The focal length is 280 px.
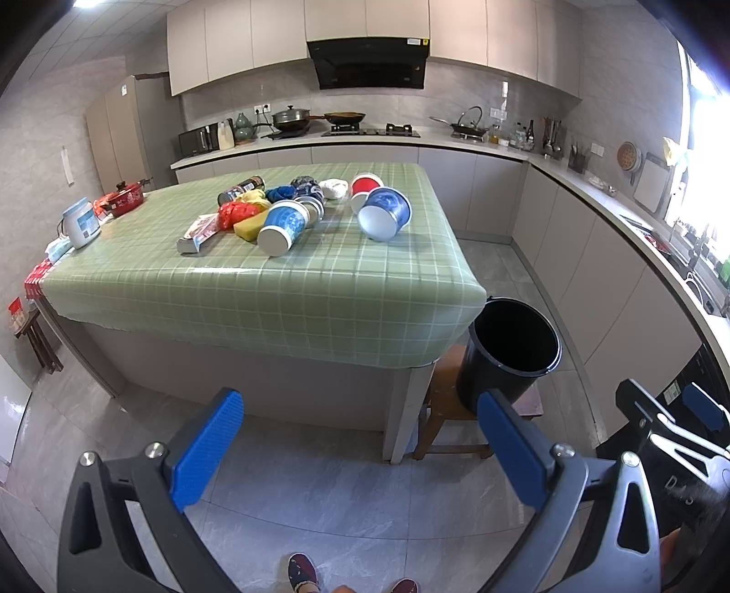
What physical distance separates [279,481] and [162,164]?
8.763ft

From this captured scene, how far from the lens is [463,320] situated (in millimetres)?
384

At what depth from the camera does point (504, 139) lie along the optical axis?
1818 millimetres

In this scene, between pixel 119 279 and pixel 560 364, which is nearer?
pixel 119 279

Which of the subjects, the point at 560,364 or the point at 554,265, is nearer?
the point at 560,364

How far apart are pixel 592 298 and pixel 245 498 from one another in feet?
6.08

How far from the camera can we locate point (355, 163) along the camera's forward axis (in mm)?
863

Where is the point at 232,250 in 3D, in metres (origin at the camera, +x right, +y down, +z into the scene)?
(-0.217, -0.106, 0.450)

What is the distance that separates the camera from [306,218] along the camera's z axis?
0.45 metres

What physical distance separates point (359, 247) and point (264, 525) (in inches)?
40.58

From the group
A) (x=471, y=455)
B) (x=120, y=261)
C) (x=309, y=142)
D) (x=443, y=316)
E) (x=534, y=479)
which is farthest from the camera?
(x=309, y=142)

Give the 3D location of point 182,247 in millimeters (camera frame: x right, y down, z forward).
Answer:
(-328, -121, 445)

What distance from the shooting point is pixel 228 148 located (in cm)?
188.1

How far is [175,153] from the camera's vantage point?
6.521 feet

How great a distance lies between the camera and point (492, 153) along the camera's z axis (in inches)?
64.45

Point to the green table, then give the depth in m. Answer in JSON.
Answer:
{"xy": [283, 292], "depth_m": 0.389}

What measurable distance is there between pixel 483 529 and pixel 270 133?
3.04m

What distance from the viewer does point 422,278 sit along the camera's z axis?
375mm
